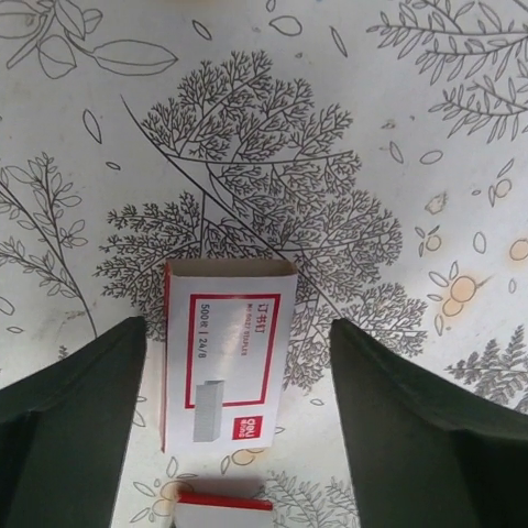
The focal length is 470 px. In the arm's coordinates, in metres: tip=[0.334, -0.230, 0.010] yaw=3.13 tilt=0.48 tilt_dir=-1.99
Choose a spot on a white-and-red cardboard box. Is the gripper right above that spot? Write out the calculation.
White-and-red cardboard box: pixel (228, 294)
Spot straight below the gripper: (238, 328)
Gap right in the picture ≈ -0.004 m
Gap up in the picture ≈ 0.016 m
Picture right, in the arm's axes = (cos(yaw), sin(yaw)) = (cos(3.13), sin(3.13)) = (-1.000, 0.012)
Picture up, in the arm's axes = (-sin(yaw), cos(yaw)) = (-0.012, -1.000)
Move = gap right × picture right + gap up × picture up = -0.004 × (-1.000, 0.012) + 0.016 × (-0.012, -1.000) = (0.004, -0.016) m
Goal = tip + move = (0.334, -0.230) + (0.004, -0.016) = (0.338, -0.246) m
Length of the move = √(0.004² + (-0.016)²) = 0.016 m
Lined up (within 0.02 m)? 0.016 < 0.02, so yes
